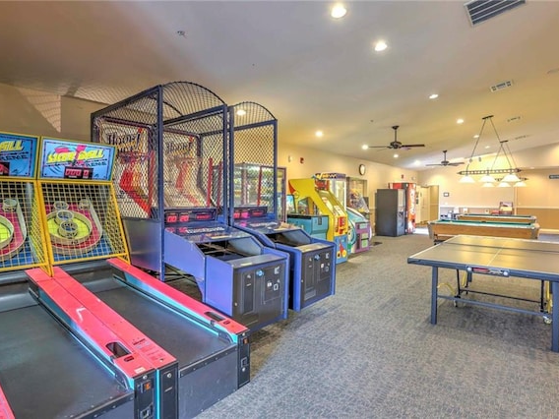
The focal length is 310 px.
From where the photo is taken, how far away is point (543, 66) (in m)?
4.59

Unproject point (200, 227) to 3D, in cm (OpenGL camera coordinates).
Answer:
(-82, -19, -322)

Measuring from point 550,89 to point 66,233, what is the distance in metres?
8.09

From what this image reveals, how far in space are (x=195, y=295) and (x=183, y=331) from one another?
6.47 feet

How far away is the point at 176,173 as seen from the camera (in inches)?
156

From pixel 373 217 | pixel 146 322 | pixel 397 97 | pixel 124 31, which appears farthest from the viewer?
pixel 373 217

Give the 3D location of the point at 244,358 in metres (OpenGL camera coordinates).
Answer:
(-0.24, -1.04, -2.15)

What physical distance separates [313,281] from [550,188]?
1402 centimetres

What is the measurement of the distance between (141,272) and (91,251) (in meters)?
0.55

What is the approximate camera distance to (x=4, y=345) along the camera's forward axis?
1949mm

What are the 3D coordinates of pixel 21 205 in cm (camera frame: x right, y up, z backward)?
(-225, 4, -277)

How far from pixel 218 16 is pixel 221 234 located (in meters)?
1.97

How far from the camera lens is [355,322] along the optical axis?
339 centimetres

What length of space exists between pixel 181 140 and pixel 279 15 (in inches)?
77.4

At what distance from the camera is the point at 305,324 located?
3.34 metres

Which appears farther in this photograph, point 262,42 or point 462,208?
point 462,208

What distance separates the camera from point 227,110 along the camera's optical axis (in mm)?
3311

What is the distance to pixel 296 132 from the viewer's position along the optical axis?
6725 mm

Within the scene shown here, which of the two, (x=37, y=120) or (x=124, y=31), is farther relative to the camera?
(x=37, y=120)

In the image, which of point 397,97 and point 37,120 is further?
point 397,97

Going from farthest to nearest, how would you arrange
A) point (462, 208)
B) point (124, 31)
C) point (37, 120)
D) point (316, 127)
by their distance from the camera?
point (462, 208), point (316, 127), point (37, 120), point (124, 31)

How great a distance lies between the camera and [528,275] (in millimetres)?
2582

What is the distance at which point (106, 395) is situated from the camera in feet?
5.00
